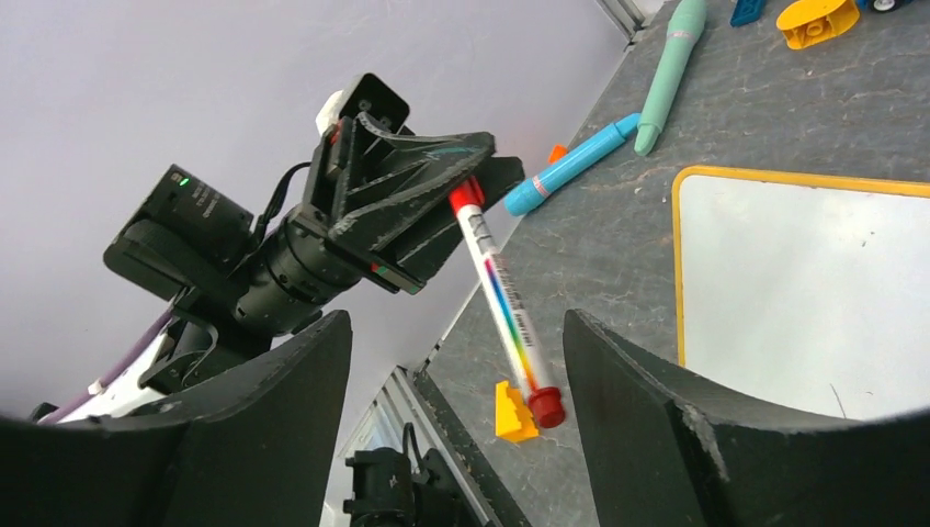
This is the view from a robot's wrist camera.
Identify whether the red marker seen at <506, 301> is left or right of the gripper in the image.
Right

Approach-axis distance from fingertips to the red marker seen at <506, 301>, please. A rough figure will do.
1 centimetre

